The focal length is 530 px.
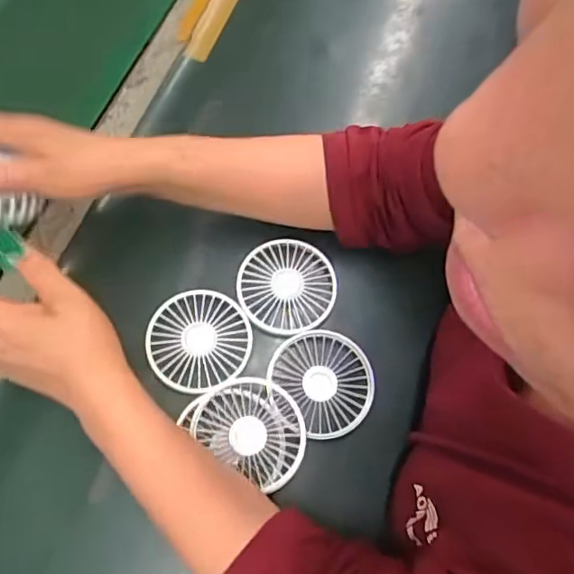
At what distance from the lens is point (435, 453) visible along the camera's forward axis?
322mm

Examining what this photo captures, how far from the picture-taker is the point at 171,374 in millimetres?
436

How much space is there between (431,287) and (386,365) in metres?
0.08

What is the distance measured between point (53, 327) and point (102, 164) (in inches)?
4.70

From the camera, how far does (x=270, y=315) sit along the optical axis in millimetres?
460

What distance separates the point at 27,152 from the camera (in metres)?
0.37

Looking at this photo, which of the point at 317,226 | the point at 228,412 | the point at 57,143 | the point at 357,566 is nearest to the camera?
the point at 357,566

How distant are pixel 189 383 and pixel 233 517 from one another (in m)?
0.13

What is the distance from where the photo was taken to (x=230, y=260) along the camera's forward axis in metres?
0.48

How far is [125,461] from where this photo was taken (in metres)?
0.34

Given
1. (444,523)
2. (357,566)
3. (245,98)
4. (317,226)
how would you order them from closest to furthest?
1. (444,523)
2. (357,566)
3. (317,226)
4. (245,98)

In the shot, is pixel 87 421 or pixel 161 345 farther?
pixel 161 345

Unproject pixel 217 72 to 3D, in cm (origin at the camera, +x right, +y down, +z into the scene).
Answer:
(-7.2, -22.4, 55.3)

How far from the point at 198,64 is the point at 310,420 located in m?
0.37

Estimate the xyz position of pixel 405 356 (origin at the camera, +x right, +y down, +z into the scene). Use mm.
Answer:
(109, 64, 486)

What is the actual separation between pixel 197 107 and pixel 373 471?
0.40m

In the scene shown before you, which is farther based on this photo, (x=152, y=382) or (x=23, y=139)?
(x=152, y=382)

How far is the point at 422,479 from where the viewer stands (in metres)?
0.33

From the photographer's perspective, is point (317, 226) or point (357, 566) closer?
point (357, 566)

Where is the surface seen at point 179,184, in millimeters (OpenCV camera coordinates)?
(-83, -79, 408)

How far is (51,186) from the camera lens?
0.37 m

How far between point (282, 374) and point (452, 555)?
0.711ft

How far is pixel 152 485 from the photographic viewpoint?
34.0 centimetres
